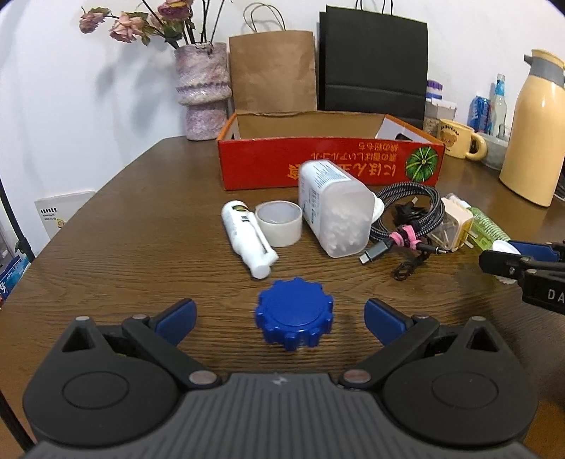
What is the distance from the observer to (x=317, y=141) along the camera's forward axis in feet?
1.028

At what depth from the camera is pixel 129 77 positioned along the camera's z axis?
1.870 feet

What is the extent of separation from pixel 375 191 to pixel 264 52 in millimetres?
445

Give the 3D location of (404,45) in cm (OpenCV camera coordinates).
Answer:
(28.3, -44.0, 44.0)

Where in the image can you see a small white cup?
(279, 222)

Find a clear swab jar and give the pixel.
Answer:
(334, 208)

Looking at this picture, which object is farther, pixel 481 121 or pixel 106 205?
pixel 481 121

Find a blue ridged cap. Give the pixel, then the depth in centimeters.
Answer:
(295,323), 15.8 centimeters

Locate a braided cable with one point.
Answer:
[433, 217]

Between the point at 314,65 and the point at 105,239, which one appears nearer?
the point at 105,239

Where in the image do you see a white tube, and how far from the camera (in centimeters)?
(247, 236), 21.9 centimeters

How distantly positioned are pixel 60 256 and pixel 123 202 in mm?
131

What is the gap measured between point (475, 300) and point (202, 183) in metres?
0.376

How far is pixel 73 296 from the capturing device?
192 millimetres

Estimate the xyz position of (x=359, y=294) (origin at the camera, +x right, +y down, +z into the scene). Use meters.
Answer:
(0.061, 0.046, 0.197)

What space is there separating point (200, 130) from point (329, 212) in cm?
48.7

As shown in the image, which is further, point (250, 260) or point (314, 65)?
point (314, 65)

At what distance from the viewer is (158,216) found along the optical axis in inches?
11.96

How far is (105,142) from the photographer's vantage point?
26.82 inches

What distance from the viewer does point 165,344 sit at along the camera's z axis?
2.87 inches

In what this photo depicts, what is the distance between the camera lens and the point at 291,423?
4.4 centimetres

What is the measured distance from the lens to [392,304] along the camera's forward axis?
0.186 meters
